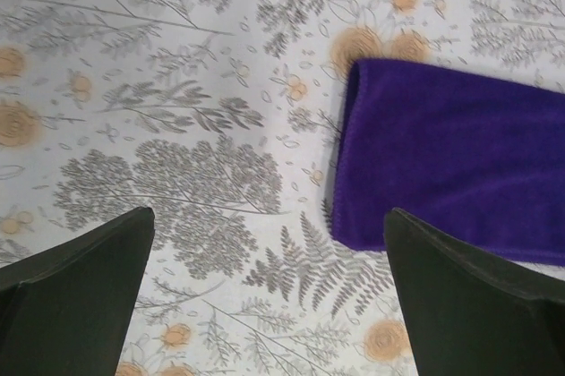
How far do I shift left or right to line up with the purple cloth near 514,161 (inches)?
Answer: 7.9 in to the right
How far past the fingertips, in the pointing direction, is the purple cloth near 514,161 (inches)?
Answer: about 5.0 in
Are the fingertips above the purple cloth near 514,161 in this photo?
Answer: no
